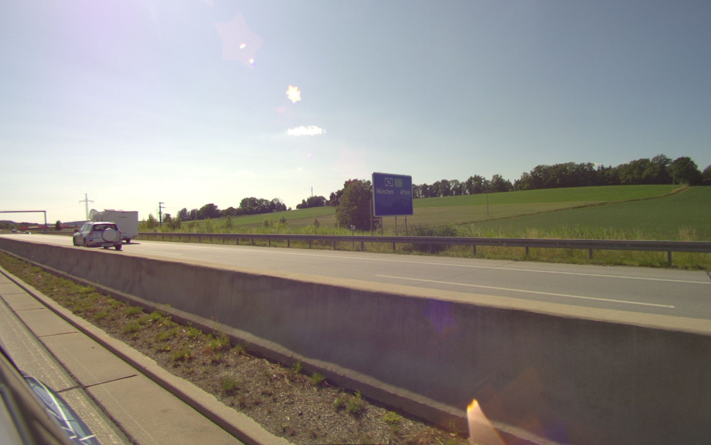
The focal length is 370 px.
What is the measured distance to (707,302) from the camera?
600 cm

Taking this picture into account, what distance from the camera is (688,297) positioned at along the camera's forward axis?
6.49 meters

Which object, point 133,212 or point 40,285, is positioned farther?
point 133,212

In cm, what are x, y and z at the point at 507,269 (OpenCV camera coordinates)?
(467, 138, 1093)

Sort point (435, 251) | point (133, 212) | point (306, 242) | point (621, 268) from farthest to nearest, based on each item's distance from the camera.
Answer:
point (133, 212)
point (306, 242)
point (435, 251)
point (621, 268)

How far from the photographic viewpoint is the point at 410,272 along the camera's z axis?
10.3 meters

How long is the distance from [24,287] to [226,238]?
18522mm

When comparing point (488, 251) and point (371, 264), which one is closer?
point (371, 264)

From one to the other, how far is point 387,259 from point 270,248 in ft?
35.4

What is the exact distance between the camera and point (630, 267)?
1089 centimetres

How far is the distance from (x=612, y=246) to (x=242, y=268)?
11.8m

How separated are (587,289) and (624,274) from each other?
10.6ft

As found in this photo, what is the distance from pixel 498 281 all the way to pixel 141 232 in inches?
699

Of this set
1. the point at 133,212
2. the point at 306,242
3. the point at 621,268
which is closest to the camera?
the point at 621,268

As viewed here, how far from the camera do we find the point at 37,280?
407 inches

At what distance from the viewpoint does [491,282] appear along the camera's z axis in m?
8.22

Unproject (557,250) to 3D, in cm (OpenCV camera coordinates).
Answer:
(812, 112, 1447)

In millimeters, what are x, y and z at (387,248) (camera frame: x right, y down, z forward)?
(2021, 1409, 19910)

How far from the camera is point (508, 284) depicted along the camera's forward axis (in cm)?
794

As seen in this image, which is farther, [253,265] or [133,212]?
[133,212]

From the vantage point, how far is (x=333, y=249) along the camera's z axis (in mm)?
20138

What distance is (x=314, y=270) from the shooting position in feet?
37.1

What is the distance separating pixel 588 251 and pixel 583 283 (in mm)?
6836
